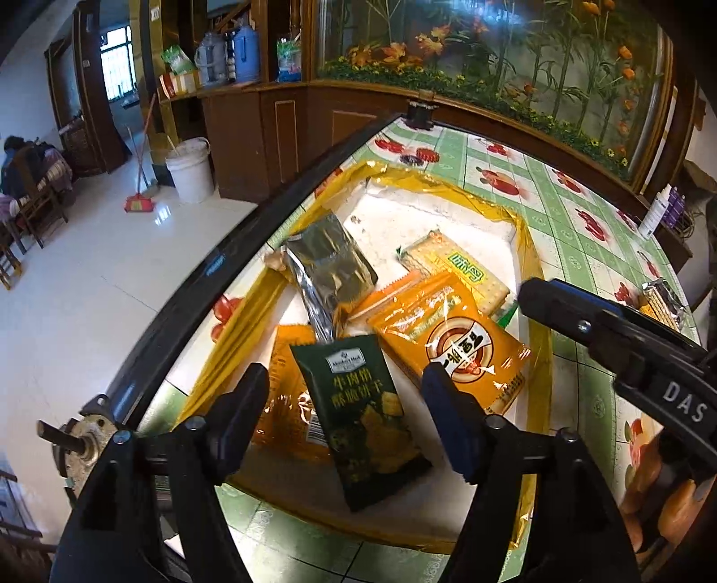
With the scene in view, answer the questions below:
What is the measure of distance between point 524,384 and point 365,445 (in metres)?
0.110

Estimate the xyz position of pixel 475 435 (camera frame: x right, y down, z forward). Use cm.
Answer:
(3.9, 4.2, 6.8)

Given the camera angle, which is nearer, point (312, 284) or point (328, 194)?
point (312, 284)

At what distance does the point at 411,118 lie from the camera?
502 mm

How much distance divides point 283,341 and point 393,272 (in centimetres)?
10.9

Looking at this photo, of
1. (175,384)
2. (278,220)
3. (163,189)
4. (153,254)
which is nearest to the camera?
(175,384)

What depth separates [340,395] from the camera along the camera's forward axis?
134 mm

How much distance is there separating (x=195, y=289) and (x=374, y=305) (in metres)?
0.140

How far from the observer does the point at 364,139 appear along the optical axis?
402mm

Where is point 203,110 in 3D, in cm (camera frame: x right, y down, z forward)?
(-80.1, -103.9, 116.0)

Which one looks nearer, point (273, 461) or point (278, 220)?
point (273, 461)

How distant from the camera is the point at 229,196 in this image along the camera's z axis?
1598 millimetres

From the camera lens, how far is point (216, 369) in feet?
0.418

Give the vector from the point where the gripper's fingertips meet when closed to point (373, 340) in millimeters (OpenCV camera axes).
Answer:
(16, -8, 27)

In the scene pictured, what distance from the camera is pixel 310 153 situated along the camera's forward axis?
138.1 cm

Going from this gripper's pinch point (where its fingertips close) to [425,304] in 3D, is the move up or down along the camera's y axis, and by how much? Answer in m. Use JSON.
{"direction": "up", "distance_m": 0.029}

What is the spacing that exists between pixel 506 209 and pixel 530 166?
37.0 cm

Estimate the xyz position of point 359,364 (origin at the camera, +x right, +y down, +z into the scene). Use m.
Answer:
(0.008, 0.038, 0.146)

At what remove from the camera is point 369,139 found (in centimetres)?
40.0

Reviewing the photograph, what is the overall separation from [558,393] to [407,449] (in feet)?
0.455

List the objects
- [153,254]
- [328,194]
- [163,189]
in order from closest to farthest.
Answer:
[328,194] < [153,254] < [163,189]

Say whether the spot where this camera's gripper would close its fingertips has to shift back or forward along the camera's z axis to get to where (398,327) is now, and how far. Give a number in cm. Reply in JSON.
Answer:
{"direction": "forward", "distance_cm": 2.8}

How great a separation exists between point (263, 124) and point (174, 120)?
0.808 meters

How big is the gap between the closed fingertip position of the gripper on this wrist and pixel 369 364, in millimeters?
23

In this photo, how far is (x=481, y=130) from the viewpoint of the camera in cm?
97.1

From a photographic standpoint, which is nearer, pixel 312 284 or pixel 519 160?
pixel 312 284

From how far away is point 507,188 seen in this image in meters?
0.362
